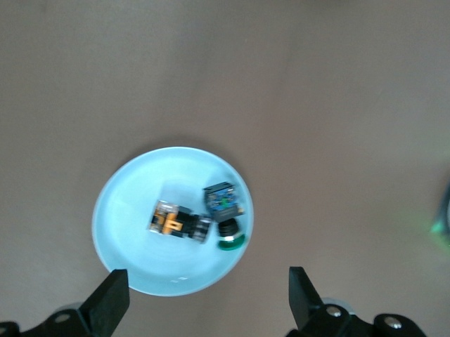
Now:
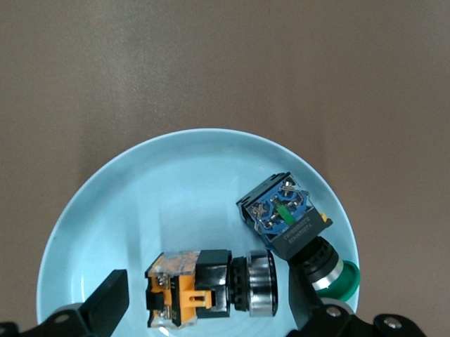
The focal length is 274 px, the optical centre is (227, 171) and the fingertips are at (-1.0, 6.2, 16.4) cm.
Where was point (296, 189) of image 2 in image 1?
[234, 193]
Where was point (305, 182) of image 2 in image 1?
[239, 191]
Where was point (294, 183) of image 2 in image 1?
[234, 190]
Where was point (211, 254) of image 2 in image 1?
[184, 208]
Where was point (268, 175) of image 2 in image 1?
[223, 180]
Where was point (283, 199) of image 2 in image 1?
[225, 195]
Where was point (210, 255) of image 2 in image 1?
[183, 208]
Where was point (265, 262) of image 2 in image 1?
[206, 220]
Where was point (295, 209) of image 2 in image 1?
[229, 202]
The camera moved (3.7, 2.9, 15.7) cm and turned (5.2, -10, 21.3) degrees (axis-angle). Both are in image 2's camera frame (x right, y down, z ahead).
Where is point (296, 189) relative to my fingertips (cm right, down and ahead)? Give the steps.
In image 1: (234, 193)
Lens distortion: small
Without the rotation = (234, 193) rotated by (-5.2, 10, -21.3) degrees = (294, 205)
Parallax in y = 205 - 189 = 16 px
Pixels from centre = 205 - 171 = 34 px
Depth = (focal length · move down - pixels from centre · move ahead) / parallax = (274 · 2.9 - 34 · 15.7) / 16 = (794.6 - 533.8) / 16 = 260.8 / 16 = 16.3 cm
Right of the camera = (x - centre x) · depth / focal length = (296 - 227) · 16.3 / 274 = 4.1 cm
Down from the camera = (y - centre y) · depth / focal length = (189 - 171) · 16.3 / 274 = 1.1 cm
From the fingertips = (right, down, depth) - fingertips = (4.1, 1.1, 16.3) - (-1.0, 6.2, 16.4) = (5.1, -5.1, -0.1) cm
Is that point where the fingertips would close? no
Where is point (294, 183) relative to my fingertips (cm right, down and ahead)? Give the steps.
In image 1: (234, 190)
Lens distortion: small
Without the rotation = (234, 190) rotated by (-5.2, 10, -21.3) degrees = (293, 202)
Parallax in y = 202 - 183 = 19 px
Pixels from centre = 202 - 171 = 31 px
Depth = (focal length · move down - pixels from centre · move ahead) / parallax = (274 · 2.9 - 31 · 15.7) / 19 = (794.6 - 486.7) / 19 = 307.9 / 19 = 16.2 cm
Right of the camera = (x - centre x) · depth / focal length = (294 - 227) · 16.2 / 274 = 4.0 cm
Down from the camera = (y - centre y) · depth / focal length = (183 - 171) · 16.2 / 274 = 0.7 cm
From the fingertips = (right, down, depth) - fingertips = (4.0, 0.7, 16.2) - (-1.0, 6.2, 16.4) = (5.0, -5.5, -0.2) cm
Is that point where the fingertips would close? no
